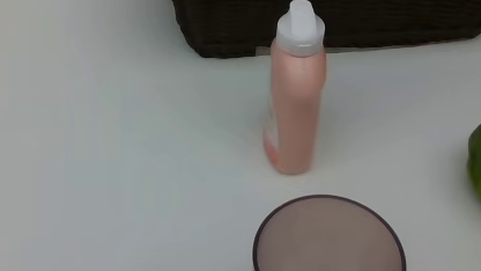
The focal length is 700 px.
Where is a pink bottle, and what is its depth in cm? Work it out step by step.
Pixel: (297, 51)
Edges: (271, 85), (322, 89)
Span in pixels = √((322 - 271)² + (89 - 85)²) = 51 px
Physical span ≈ 3.1 cm
Distance from the camera = focal length × physical span / span in pixels = 700 × 3.1 / 51 = 42.5 cm
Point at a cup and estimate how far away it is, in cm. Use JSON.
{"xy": [328, 259], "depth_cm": 37.0}
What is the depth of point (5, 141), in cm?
48.8
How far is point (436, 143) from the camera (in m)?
0.491
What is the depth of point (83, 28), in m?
0.567
